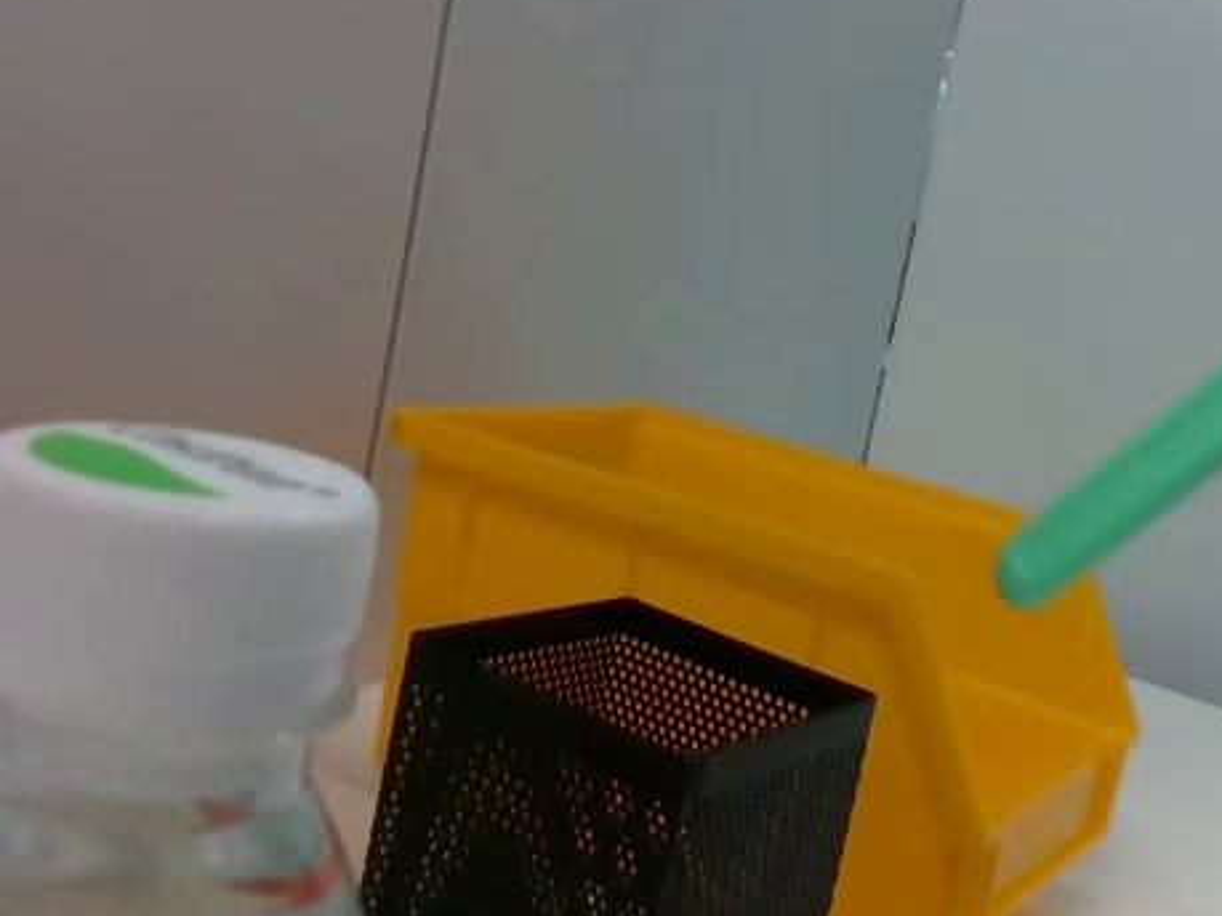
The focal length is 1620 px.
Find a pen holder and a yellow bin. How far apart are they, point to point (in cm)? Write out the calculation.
Pen holder: at (618, 792), depth ~ 29.7 cm
Yellow bin: at (855, 571), depth ~ 43.4 cm
Difference across the image ~ 5.2 cm
Depth difference = 43.4 - 29.7 = 13.7 cm
Total distance = sqrt(difference across the image**2 + depth difference**2) = sqrt(5.2**2 + 13.7**2) = 14.7 cm
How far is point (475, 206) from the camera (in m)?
0.61
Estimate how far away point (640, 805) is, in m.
0.29
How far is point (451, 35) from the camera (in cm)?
57.5
